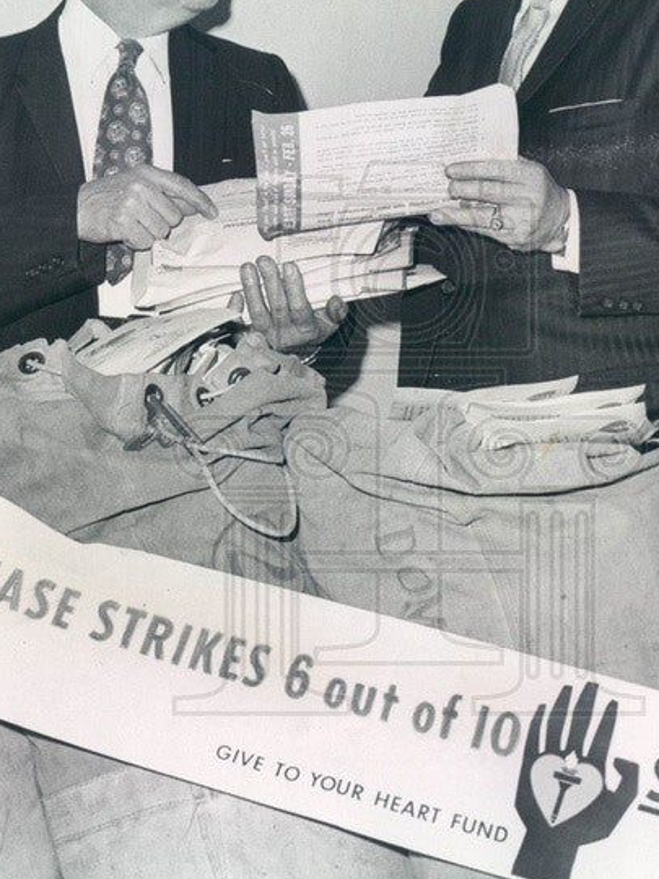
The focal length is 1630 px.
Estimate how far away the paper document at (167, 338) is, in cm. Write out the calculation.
Endpoints: (82, 364), (239, 314)
True size ~ 18.4 cm
Apparent size = sqrt((239 - 82)**2 + (364 - 314)**2) = 165 px
Distance from the camera = focal length * true size / apparent size = 1630 * 18.4 / 165 = 181.8 cm
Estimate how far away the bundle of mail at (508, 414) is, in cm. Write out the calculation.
Endpoints: (391, 416), (647, 404)
True size ~ 27.4 cm
Apparent size = sqrt((647 - 391)**2 + (416 - 404)**2) = 256 px
Distance from the camera = focal length * true size / apparent size = 1630 * 27.4 / 256 = 174.5 cm
